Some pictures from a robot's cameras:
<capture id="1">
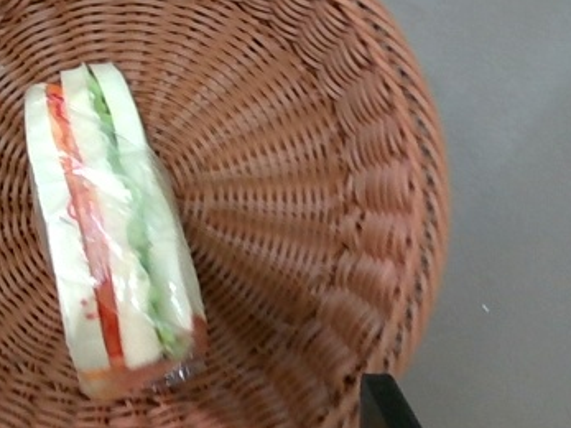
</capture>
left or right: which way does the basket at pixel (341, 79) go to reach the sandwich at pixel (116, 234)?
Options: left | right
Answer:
left
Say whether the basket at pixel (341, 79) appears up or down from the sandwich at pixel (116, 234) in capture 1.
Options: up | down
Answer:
up
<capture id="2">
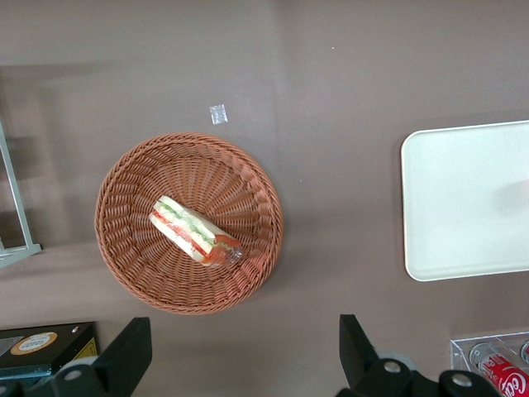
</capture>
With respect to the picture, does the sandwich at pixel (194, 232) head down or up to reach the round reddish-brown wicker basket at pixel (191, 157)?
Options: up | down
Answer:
up
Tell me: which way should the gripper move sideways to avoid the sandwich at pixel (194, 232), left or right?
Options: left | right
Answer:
right
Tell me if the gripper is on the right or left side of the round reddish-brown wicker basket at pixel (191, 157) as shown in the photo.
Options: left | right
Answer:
right
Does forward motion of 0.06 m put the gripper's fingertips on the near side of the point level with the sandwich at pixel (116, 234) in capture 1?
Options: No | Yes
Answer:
Yes
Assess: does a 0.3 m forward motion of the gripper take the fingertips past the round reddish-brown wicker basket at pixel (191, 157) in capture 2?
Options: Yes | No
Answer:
No
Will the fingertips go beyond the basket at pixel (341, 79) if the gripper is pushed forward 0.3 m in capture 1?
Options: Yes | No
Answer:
Yes
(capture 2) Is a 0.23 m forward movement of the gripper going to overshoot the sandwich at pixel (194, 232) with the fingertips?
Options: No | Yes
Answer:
No
